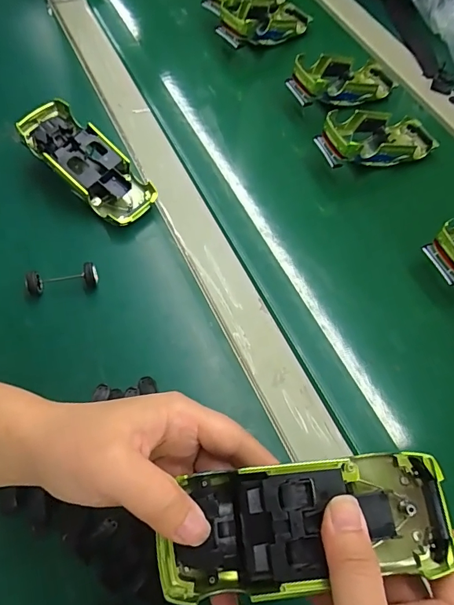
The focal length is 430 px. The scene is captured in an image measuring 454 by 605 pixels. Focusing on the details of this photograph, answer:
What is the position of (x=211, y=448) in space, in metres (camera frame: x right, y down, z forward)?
(-0.008, 0.077, 0.224)

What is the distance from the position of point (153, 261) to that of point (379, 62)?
36.9 centimetres

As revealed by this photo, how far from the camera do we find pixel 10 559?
26.9 centimetres

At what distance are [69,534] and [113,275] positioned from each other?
0.192m

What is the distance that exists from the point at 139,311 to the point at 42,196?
0.560 ft

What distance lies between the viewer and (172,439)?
219 mm

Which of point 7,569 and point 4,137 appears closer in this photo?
point 7,569

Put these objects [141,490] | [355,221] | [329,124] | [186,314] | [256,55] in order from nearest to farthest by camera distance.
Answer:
[141,490]
[186,314]
[329,124]
[355,221]
[256,55]

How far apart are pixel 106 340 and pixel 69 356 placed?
30 mm

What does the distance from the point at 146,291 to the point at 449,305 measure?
27.7cm

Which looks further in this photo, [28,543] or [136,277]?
[136,277]

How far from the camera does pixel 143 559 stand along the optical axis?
0.264 m

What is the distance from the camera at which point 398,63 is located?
0.524 m

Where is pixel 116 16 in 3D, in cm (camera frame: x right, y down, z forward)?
(-19.1, -49.2, 73.5)

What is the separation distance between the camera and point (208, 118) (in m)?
0.470

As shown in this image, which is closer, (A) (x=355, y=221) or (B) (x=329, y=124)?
(B) (x=329, y=124)

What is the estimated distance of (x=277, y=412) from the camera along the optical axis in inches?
12.47

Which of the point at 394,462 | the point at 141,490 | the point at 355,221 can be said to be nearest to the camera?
the point at 141,490

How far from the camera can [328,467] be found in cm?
19.9

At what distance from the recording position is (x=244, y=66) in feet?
1.815

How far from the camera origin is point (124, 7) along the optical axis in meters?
0.740

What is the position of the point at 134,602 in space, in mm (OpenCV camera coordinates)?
(-55, 179, 255)

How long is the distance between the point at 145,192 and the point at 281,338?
18.6cm
